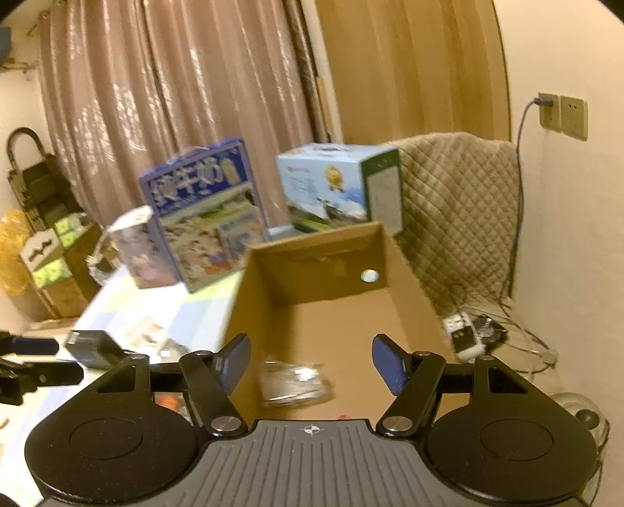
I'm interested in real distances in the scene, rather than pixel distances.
Input: I'd like to know the distance between the spot at pixel [469, 76] and the spot at pixel [479, 144]. Round it.
Output: 19 centimetres
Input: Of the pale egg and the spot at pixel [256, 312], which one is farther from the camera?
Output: not in the image
Input: Give a pixel on a quilted chair, and its distance along the optical axis in cm.
Output: [460, 211], 71 centimetres
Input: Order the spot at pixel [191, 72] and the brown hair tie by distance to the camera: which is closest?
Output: not in view
